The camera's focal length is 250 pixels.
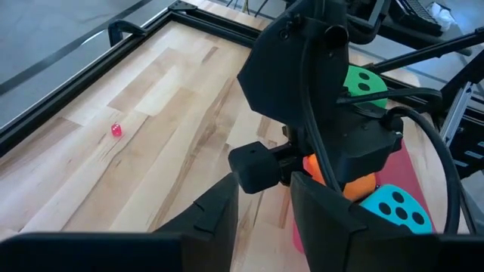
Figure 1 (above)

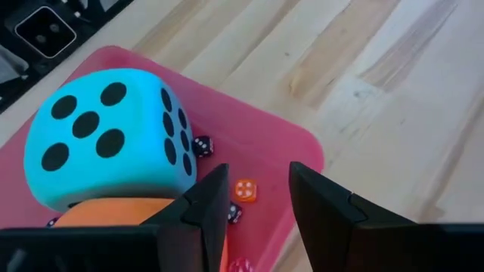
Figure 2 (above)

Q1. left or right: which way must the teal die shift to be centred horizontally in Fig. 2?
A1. right

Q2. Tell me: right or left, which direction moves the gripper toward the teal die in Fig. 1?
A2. right

